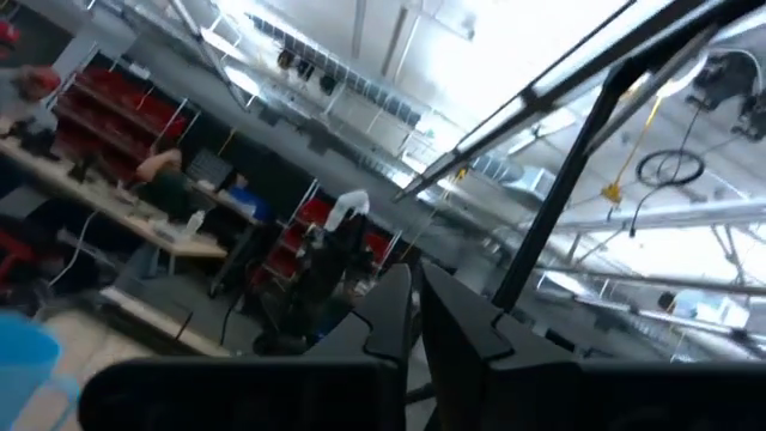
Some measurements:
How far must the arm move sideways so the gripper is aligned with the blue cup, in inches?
Left by 13.6 inches
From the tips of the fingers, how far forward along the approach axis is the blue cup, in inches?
Approx. 7.9 inches
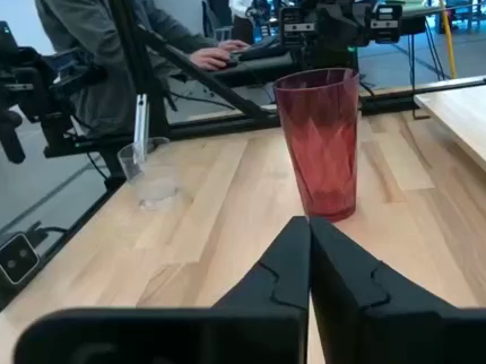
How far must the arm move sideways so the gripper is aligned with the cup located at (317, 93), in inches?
Right by 1.0 inches
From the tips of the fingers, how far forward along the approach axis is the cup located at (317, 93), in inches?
Approx. 9.9 inches
